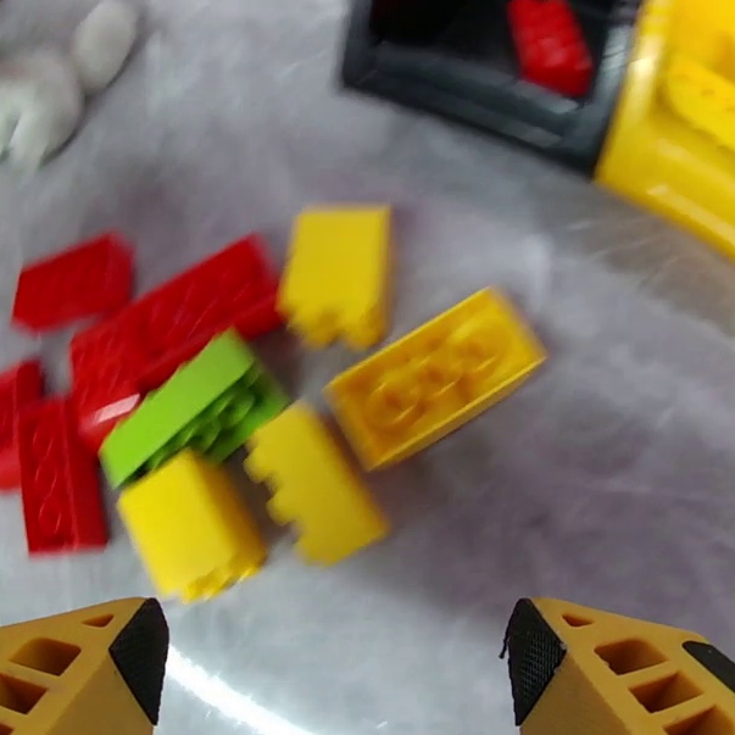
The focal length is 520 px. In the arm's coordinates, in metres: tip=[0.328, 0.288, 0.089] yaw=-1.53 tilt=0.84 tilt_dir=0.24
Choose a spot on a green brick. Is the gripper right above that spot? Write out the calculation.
Green brick: at (191, 408)
Spot straight below the gripper: (391, 594)
Gap right in the picture ~ -0.061 m
Gap up in the picture ~ 0.062 m
Picture right, in the arm's axes = (cos(yaw), sin(yaw)) = (cos(-1.53), sin(-1.53)) = (0.041, -0.999)
Picture up, in the arm's axes = (-sin(yaw), cos(yaw)) = (0.999, 0.041)
Move = gap right * picture right + gap up * picture up = -0.061 * (0.041, -0.999) + 0.062 * (0.999, 0.041) = (0.059, 0.063) m
Goal = tip + move = (0.328, 0.288) + (0.059, 0.063) = (0.387, 0.351) m
Length of the move = sqrt(0.059**2 + 0.063**2) = 0.086 m
Lined up (within 0.02 m)? 0.086 >= 0.02, so no
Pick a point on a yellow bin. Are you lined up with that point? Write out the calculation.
Yellow bin: at (685, 196)
Spot straight below the gripper: (391, 594)
Gap right in the picture ~ 0.121 m
Gap up in the picture ~ 0.123 m
Picture right, in the arm's axes = (cos(yaw), sin(yaw)) = (cos(-1.53), sin(-1.53)) = (0.041, -0.999)
Picture up, in the arm's axes = (-sin(yaw), cos(yaw)) = (0.999, 0.041)
Move = gap right * picture right + gap up * picture up = 0.121 * (0.041, -0.999) + 0.123 * (0.999, 0.041) = (0.128, -0.116) m
Goal = tip + move = (0.328, 0.288) + (0.128, -0.116) = (0.456, 0.172) m
Length of the move = sqrt(0.128**2 + (-0.116)**2) = 0.173 m
Lined up (within 0.02 m)? 0.173 >= 0.02, so no
